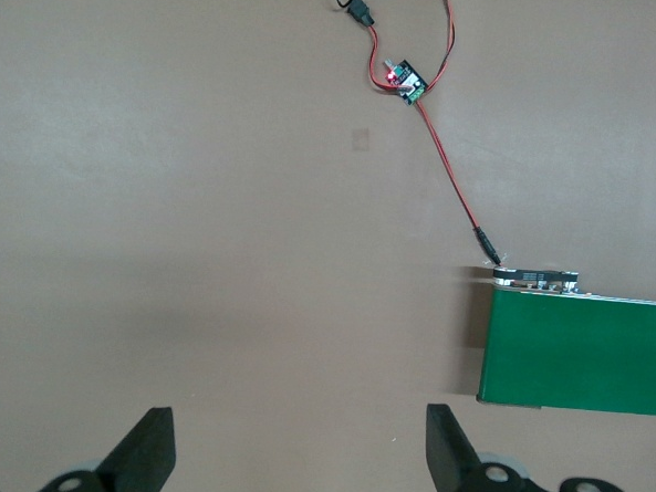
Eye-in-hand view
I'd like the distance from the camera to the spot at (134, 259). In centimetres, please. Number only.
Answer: 60.3
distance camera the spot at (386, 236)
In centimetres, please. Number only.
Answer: 59.7
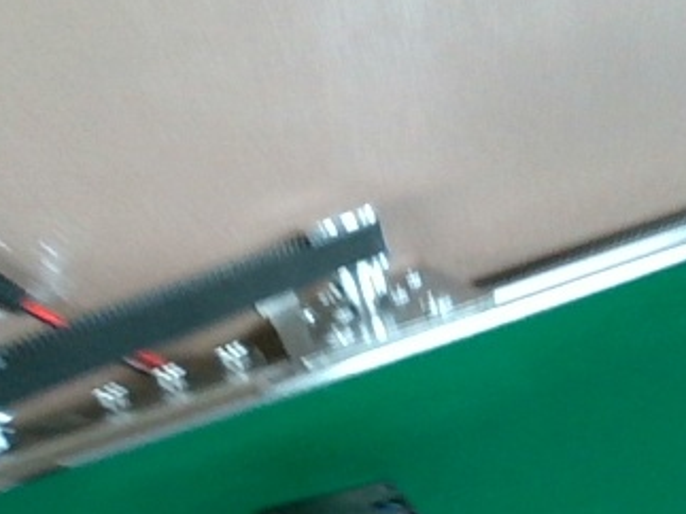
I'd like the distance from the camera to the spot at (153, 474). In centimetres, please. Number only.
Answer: 17.7
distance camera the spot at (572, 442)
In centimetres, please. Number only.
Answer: 19.6
